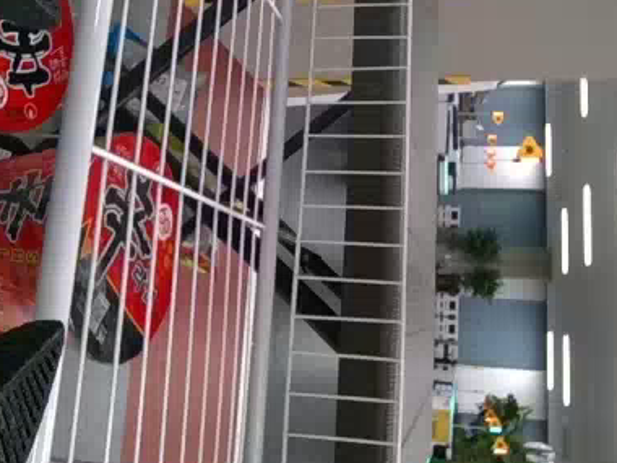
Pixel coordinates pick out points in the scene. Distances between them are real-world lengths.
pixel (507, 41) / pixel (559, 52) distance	19 cm
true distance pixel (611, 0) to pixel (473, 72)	59 cm
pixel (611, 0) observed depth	160 cm
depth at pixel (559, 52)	194 cm
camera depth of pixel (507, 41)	189 cm
